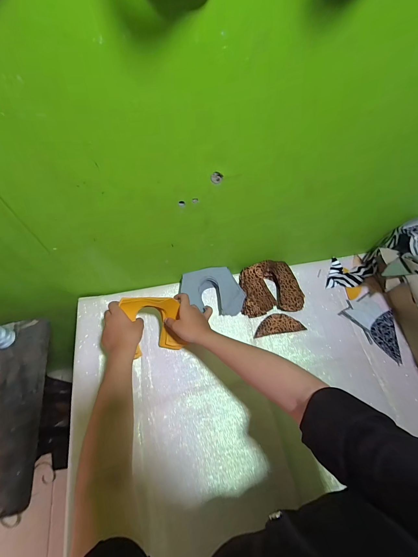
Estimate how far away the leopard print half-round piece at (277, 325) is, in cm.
65.1
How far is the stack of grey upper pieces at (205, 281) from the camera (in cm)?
66.6
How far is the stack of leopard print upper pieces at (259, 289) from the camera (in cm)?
68.3
